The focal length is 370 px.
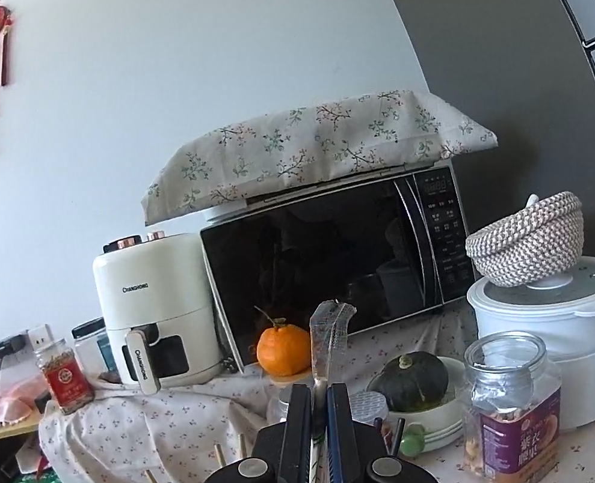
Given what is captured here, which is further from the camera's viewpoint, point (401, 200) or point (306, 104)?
point (306, 104)

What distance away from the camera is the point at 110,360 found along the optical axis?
2.352 feet

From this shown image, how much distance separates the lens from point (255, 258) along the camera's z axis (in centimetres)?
59.1

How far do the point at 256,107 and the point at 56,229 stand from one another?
2.079ft

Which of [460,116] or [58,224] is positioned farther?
[58,224]

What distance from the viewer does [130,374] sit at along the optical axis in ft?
2.102

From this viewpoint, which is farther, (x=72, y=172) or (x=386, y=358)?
(x=72, y=172)

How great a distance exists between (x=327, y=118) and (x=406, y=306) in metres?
0.347

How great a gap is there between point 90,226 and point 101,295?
0.327 metres

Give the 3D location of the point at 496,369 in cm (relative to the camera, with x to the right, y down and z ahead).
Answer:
(18.3, 11.2, 29.0)

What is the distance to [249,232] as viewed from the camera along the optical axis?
58.8 centimetres

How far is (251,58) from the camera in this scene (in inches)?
35.77

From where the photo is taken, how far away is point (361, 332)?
64.8 centimetres

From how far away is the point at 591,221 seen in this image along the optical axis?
19.06 inches

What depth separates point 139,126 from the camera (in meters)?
0.893

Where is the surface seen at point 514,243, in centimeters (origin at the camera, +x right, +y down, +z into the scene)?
(26.0, -0.6, 39.3)

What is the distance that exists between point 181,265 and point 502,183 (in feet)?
2.282

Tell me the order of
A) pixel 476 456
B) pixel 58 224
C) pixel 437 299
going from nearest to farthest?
pixel 476 456
pixel 437 299
pixel 58 224

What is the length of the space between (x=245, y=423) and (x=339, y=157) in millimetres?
481

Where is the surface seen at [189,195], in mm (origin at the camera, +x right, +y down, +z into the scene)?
(-162, -72, 539)

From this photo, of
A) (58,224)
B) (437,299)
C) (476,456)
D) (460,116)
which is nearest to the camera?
(476,456)

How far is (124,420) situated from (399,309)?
0.555 meters

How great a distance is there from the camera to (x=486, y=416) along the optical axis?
0.289 meters
